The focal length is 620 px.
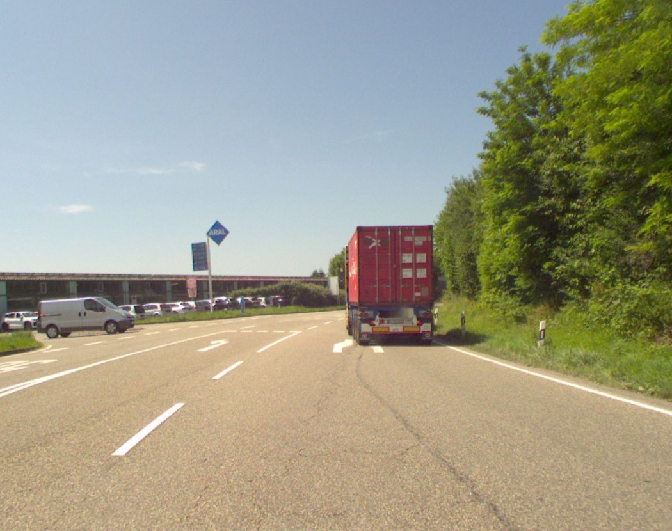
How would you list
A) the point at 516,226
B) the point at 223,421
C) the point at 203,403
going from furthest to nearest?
the point at 516,226 > the point at 203,403 > the point at 223,421

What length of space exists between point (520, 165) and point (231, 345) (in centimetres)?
1183

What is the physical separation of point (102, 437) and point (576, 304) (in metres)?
17.8

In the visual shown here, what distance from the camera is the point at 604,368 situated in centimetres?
1198

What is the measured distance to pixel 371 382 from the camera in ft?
37.6

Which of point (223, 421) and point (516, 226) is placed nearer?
point (223, 421)

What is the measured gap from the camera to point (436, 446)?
644 cm

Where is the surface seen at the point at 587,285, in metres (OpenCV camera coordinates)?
(7.88, 0.68, 20.80)

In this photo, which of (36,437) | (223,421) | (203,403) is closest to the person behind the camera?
(36,437)

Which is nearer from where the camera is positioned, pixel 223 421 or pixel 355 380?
pixel 223 421

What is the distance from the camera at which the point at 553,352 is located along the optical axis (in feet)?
48.5

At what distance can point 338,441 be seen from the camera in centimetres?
654

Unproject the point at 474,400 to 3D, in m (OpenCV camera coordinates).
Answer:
(1.98, 1.99, 9.32)

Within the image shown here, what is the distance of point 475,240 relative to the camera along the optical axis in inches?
1524

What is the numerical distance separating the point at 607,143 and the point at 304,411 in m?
12.4

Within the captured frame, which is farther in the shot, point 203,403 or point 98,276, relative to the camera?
point 98,276

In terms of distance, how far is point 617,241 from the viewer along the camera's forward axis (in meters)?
17.7

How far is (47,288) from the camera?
56033 mm

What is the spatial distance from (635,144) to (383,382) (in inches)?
457

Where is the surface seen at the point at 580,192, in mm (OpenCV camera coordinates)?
(7543, -2222, 20658)

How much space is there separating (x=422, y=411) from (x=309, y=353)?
9779 mm

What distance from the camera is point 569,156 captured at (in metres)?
20.6

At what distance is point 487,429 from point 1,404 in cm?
687
